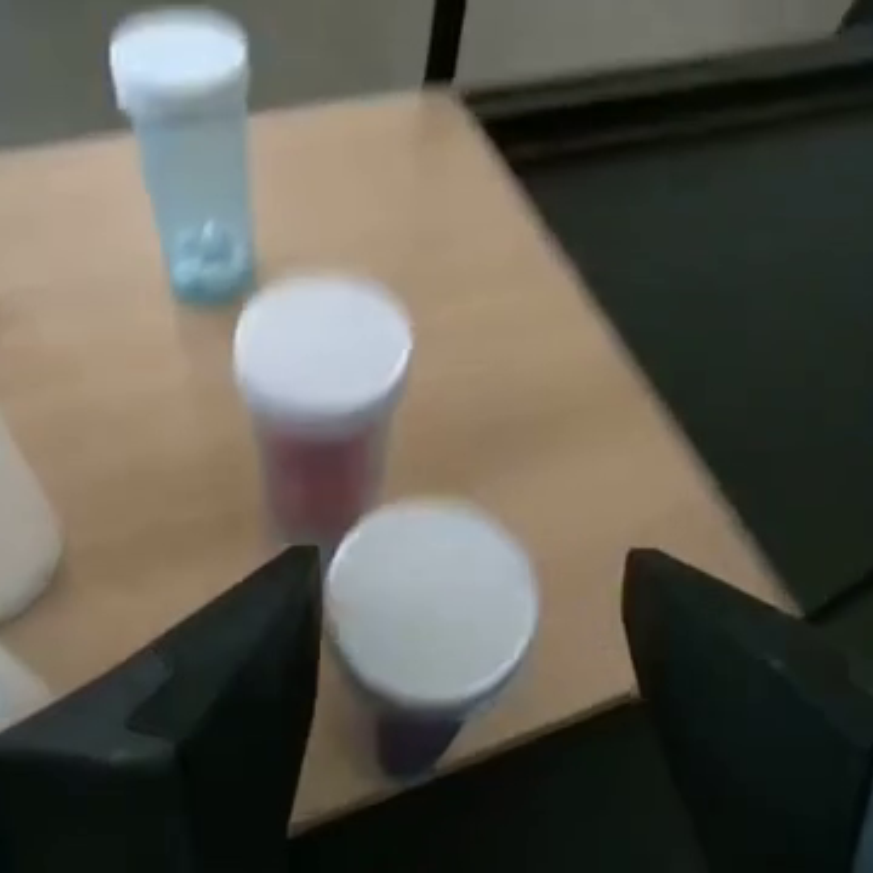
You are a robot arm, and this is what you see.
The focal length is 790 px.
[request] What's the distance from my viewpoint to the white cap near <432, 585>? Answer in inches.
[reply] 4 inches
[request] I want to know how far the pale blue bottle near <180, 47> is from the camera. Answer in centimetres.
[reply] 15 centimetres
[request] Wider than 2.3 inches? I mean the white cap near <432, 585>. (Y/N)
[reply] N
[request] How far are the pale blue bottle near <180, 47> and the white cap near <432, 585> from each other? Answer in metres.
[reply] 0.12 metres
